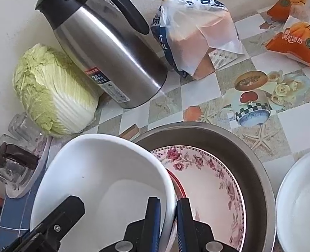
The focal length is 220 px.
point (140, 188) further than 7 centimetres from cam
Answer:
Yes.
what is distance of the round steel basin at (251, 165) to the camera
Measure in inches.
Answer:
~7.1 inches.
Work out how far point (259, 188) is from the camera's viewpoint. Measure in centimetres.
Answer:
~16.6 centimetres.
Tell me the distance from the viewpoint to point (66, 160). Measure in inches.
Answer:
~6.0 inches.
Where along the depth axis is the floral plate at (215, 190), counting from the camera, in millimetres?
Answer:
~212 millimetres.
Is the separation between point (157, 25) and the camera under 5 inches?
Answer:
No.
